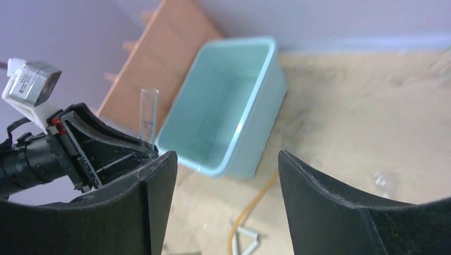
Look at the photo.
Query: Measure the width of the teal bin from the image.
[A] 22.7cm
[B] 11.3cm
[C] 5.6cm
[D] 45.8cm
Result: A
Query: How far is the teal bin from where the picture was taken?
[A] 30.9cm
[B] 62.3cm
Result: B
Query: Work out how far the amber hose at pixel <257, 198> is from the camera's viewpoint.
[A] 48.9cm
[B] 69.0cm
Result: A
